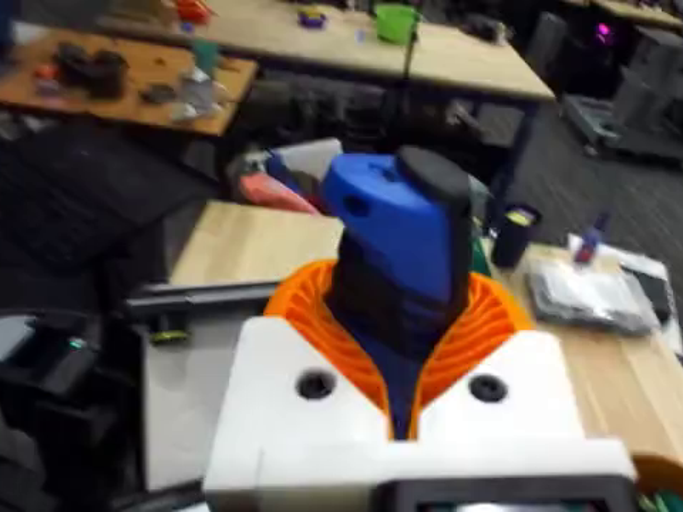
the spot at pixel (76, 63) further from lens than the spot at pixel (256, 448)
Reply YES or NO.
YES.
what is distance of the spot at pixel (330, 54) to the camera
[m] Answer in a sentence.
The camera sees the spot at pixel (330, 54) at a depth of 2.19 meters.
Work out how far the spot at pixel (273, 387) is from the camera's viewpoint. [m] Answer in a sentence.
From the lens, the spot at pixel (273, 387) is about 0.14 meters away.
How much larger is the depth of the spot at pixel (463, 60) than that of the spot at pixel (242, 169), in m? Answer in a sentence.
The extra depth of the spot at pixel (463, 60) over the spot at pixel (242, 169) is 1.36 meters.
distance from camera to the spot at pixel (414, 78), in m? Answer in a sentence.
Measured from the camera, the spot at pixel (414, 78) is 2.20 meters away.
